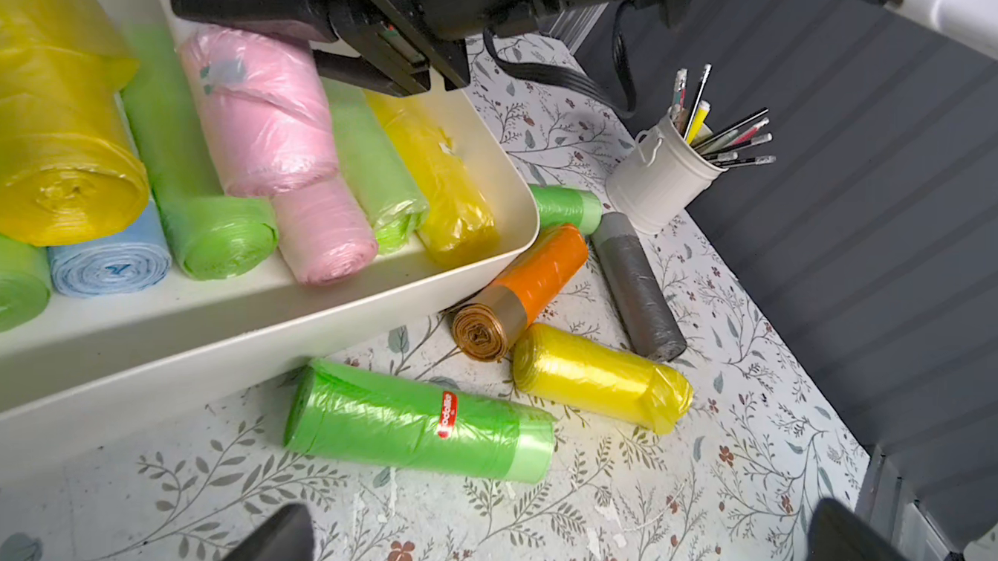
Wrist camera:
During a left-to-right gripper sweep in the camera's view, is the orange roll near [494, 316] reached before or after the gripper's present spot? Before.
Scrolling through this picture from its lower end, which of the orange roll near [494, 316] or the green roll near [360, 415] do you come across first? The green roll.
Would cropping away the right half of this picture keep the part of the storage box near [48, 371] in view? Yes.
